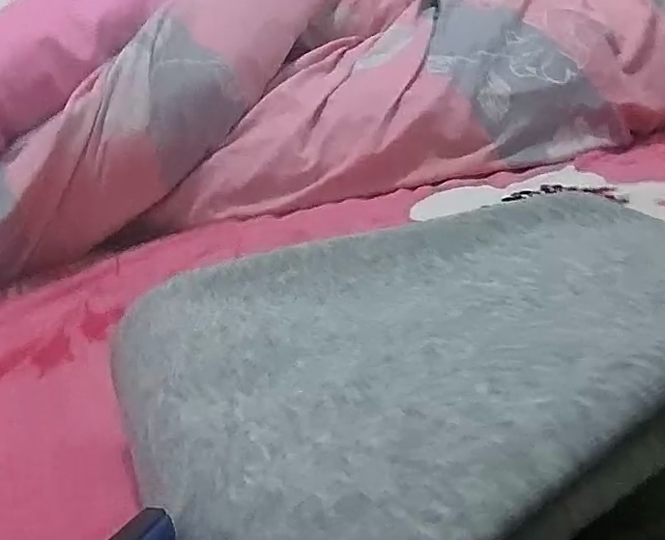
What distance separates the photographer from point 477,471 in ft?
0.378

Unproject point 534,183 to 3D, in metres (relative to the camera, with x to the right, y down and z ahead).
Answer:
(0.189, -0.084, 0.657)

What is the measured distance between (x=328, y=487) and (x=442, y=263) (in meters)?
0.146

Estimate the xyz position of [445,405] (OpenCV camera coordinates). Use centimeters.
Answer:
(2.3, 2.7, 14.3)

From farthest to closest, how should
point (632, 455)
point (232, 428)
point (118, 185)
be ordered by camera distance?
point (118, 185)
point (232, 428)
point (632, 455)

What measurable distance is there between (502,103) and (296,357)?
58.4cm

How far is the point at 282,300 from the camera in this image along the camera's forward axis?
24.7 cm

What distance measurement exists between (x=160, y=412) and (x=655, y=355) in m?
0.134

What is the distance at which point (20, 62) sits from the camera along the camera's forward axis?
2.240 feet

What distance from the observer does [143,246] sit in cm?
69.4

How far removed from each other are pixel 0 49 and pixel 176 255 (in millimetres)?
307

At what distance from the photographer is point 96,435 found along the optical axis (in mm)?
309

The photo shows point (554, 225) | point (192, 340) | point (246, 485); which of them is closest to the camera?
point (246, 485)

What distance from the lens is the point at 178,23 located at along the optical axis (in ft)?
2.502

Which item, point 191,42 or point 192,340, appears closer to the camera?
point 192,340

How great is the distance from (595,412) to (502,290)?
0.330 ft

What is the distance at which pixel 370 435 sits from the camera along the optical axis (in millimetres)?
142

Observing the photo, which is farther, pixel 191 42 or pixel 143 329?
pixel 191 42

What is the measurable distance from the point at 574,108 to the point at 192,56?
40.9cm

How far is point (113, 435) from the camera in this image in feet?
1.001

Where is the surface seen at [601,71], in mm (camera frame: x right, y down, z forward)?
(295, -226, 738)

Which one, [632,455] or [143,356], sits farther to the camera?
[143,356]

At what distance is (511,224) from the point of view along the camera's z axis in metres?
0.291
